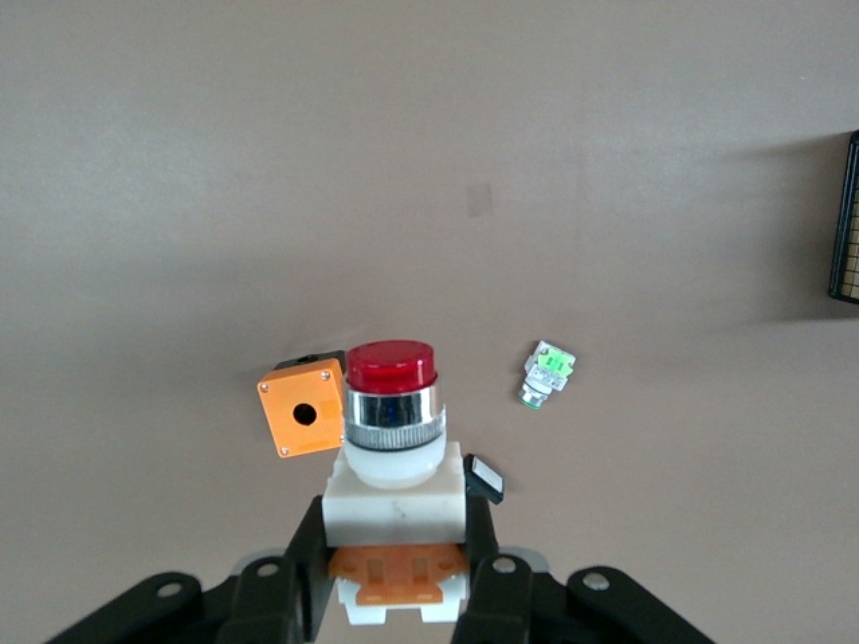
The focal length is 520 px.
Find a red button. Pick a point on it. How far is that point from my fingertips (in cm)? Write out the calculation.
Where the fingertips would meet: at (400, 524), depth ~ 16.4 cm
Red button: at (383, 368), depth ~ 12.6 cm
Ahead = object depth - fingertip depth = 12.6 - 16.4 = -3.8 cm
Right of the fingertips ~ -0.2 cm
Down from the fingertips ~ -5.2 cm
Total distance = sqrt(ahead**2 + right**2 + down**2) = sqrt((-3.8)**2 + (-0.2)**2 + (-5.2)**2) = 6.4 cm
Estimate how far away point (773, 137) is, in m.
0.479
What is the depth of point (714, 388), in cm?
53.7
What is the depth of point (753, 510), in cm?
57.0
